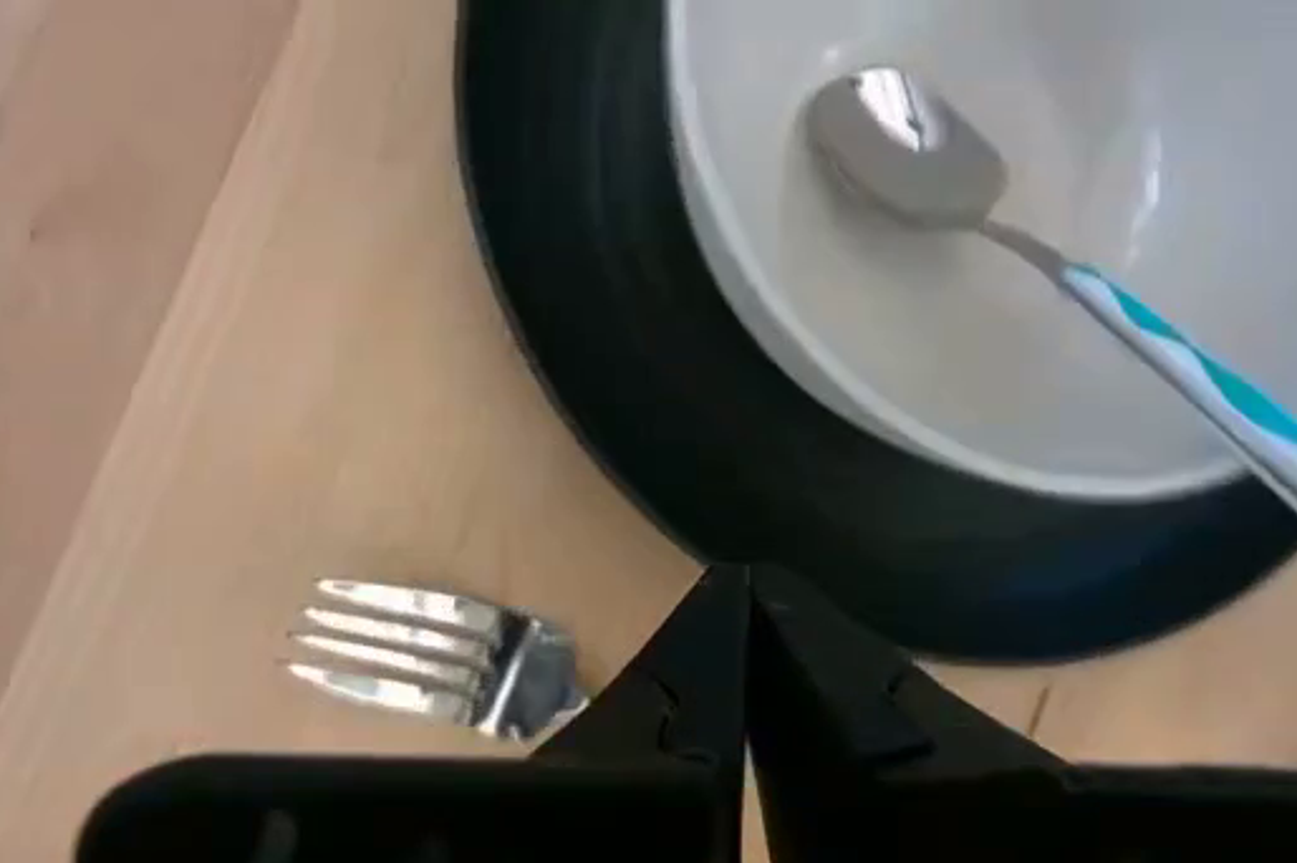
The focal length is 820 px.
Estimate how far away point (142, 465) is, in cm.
18.5
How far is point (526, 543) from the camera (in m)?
0.200
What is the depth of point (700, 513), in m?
0.184
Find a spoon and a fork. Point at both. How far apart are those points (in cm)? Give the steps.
Spoon: at (904, 152), depth ≈ 19.3 cm
Fork: at (435, 654), depth ≈ 19.4 cm
Offset in the image plane ≈ 16.3 cm
Depth offset = 19.4 - 19.3 = 0.1 cm
Distance = √(offset in the image plane² + depth offset²) = √(16.3² + 0.1²) = 16.3 cm
